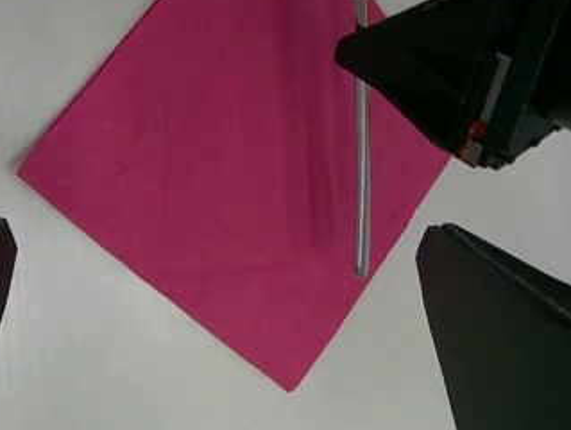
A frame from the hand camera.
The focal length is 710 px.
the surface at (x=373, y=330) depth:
43 cm.
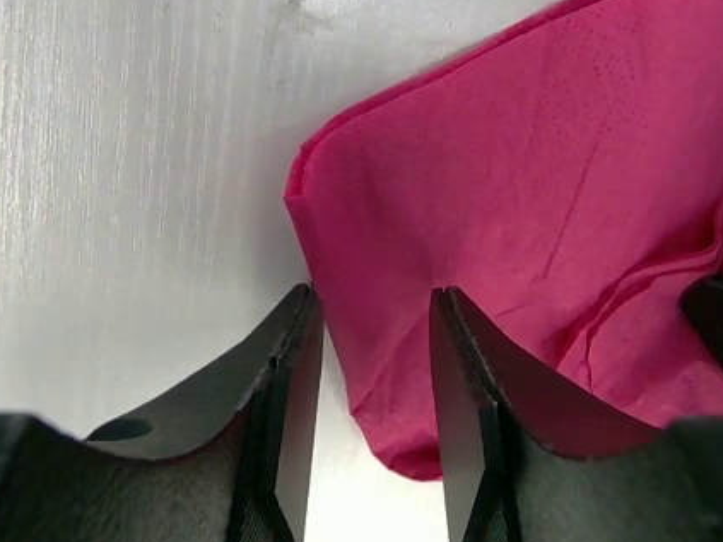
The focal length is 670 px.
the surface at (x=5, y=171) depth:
13 cm.
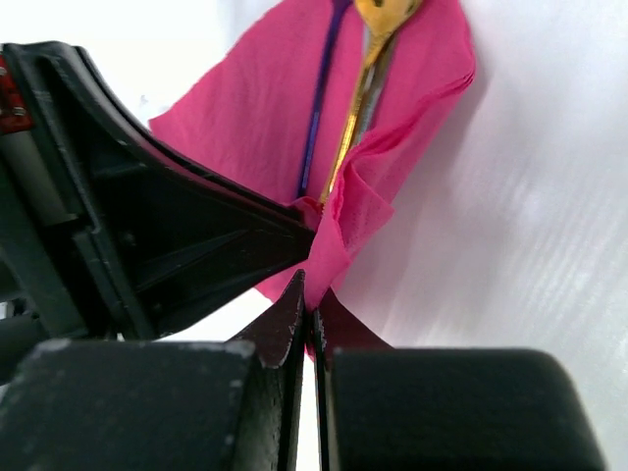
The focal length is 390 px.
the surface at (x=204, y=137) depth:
24 cm.
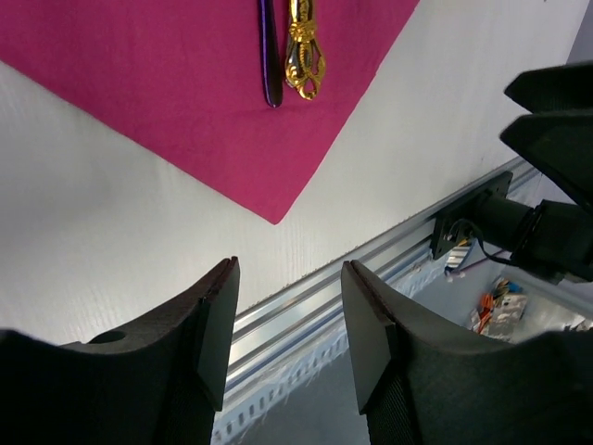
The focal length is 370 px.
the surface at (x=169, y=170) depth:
17 cm.
